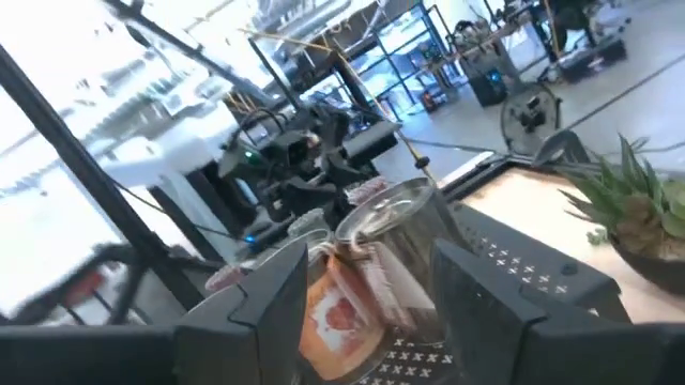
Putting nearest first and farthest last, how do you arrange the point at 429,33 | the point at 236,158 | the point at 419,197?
1. the point at 419,197
2. the point at 236,158
3. the point at 429,33

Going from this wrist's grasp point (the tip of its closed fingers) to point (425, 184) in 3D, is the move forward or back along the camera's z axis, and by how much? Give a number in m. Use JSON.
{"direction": "forward", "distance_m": 0.136}

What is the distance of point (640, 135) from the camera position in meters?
2.352

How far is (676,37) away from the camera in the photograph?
3.257 metres

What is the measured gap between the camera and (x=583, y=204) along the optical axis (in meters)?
0.345

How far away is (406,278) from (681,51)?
4257mm

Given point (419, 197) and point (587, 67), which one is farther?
point (587, 67)

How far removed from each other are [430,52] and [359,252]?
510.0 centimetres

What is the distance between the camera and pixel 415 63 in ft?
15.720

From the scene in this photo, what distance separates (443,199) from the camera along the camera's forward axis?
23.2cm

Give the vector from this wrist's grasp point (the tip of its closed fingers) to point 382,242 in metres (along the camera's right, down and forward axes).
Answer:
(0.015, 0.010, 0.097)

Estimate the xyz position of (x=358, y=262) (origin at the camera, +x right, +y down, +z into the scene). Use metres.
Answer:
(0.012, 0.043, 0.219)

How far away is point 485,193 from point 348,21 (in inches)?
180.17

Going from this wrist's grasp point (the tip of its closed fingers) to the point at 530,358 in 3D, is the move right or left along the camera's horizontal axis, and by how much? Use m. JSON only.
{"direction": "right", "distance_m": 0.022}

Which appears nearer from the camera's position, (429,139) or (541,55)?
(541,55)

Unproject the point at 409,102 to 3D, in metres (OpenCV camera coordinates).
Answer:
(1.000, -1.310, 4.927)

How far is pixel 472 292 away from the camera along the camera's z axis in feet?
0.256

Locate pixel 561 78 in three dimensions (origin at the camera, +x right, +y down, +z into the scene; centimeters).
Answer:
(262.7, -136.5, 405.3)

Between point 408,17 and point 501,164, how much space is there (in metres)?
4.555

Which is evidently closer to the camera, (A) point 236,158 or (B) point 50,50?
(A) point 236,158

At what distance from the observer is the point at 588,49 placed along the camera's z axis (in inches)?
148.75

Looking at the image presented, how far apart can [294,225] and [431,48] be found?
5004 mm

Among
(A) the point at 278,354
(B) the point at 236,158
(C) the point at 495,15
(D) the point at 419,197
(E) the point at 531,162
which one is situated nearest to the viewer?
(A) the point at 278,354

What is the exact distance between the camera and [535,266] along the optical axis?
0.781ft

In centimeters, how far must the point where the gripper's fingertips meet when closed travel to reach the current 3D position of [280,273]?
3.8

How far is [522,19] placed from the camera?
159.19 inches

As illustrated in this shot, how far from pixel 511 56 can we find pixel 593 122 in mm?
1700
